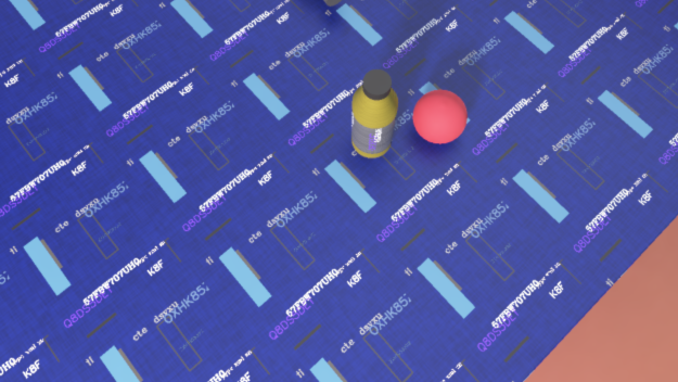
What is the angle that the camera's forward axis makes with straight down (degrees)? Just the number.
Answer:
17
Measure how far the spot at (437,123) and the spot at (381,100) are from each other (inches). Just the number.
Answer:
4.3
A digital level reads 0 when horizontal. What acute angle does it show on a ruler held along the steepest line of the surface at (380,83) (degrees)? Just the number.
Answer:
0
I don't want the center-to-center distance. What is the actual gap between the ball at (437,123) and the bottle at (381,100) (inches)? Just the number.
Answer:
1.0
